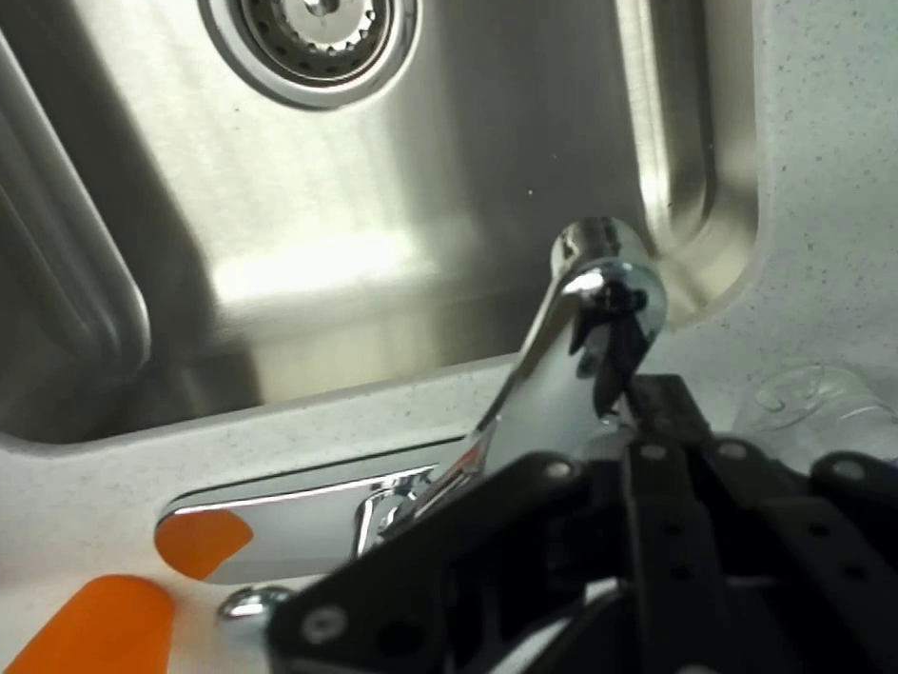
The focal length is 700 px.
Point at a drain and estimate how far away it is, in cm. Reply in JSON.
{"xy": [316, 42], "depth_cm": 41.3}
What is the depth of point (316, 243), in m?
0.453
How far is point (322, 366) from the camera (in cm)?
40.2
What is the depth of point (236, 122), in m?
0.418
